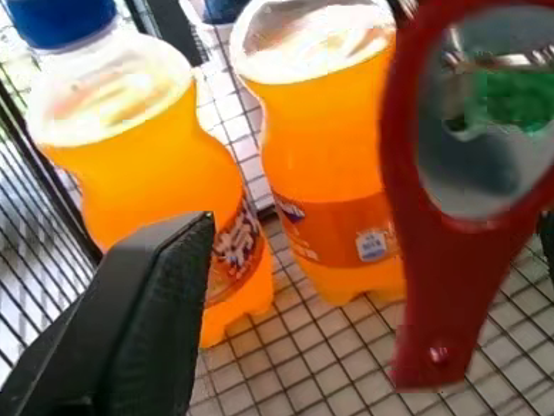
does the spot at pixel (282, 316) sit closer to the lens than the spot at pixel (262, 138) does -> No.
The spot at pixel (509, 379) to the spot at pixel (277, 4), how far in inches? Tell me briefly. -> About 6.3 inches apart.
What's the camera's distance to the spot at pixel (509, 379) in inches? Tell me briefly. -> Approximately 8.2 inches.
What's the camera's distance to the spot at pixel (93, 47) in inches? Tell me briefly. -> Estimated at 7.4 inches.
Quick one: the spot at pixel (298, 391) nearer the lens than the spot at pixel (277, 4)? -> No.
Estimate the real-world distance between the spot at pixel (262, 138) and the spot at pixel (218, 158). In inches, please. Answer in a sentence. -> I get 0.8 inches.
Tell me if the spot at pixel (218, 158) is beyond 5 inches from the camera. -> Yes.
